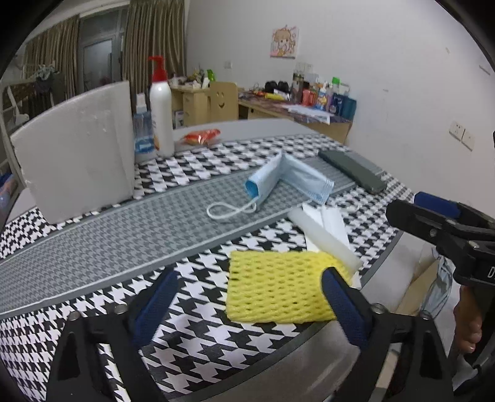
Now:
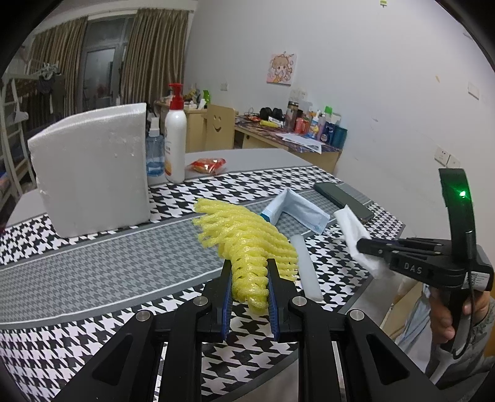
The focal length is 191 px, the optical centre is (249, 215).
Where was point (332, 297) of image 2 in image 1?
hidden
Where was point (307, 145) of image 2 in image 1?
[314, 116]
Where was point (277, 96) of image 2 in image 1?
[282, 70]
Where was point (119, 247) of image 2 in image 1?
[99, 228]
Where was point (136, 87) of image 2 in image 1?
[138, 73]
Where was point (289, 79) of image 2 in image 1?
[293, 52]
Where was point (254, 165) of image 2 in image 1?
[252, 134]
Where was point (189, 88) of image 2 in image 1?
[193, 69]
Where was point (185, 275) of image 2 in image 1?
[159, 253]
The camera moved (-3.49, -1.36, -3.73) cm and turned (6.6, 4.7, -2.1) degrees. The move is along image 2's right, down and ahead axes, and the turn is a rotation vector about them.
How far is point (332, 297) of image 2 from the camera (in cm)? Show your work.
Same point in image 1: hidden, so can't triangulate
Estimated depth ≈ 20.5 cm
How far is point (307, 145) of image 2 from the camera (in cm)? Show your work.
Same point in image 1: (314, 116)
Lens distortion: too large to triangulate
Estimated depth ≈ 89.3 cm
